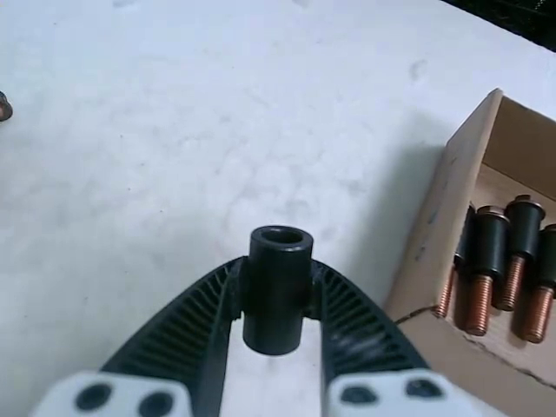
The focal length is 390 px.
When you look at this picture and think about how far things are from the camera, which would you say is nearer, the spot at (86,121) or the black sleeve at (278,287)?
The black sleeve at (278,287) sits closer.
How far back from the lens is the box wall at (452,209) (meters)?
That's 0.186m.
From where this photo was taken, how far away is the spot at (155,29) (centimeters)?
It's about 27.0cm away.
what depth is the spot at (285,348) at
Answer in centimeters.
12.7cm from the camera.
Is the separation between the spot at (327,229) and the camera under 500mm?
Yes.
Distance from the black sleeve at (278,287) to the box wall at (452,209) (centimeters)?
About 10.6cm.
